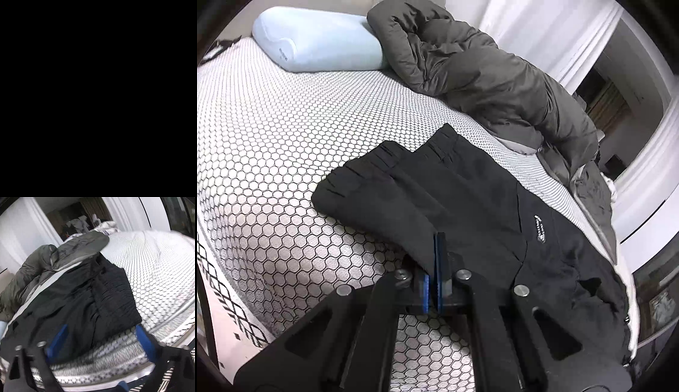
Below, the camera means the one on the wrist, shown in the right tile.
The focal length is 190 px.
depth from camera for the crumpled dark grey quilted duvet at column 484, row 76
It's roughly 46.5 centimeters from the lens.

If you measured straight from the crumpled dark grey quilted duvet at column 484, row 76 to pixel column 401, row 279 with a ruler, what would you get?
Just about 58.1 centimeters.

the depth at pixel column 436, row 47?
About 54.5 centimeters.

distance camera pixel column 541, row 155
Looks like 72.5 centimeters.

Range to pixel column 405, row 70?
48.7 centimeters, roughly.

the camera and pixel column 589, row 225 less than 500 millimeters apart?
No.

